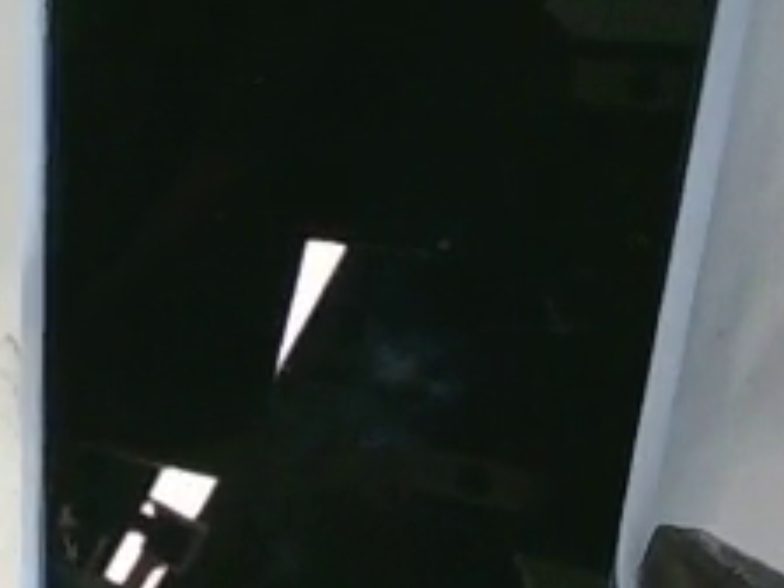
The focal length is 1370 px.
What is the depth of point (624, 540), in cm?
16.3
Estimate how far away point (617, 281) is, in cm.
15.2
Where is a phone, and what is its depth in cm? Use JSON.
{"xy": [397, 5], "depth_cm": 14.7}
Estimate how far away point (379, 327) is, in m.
0.160
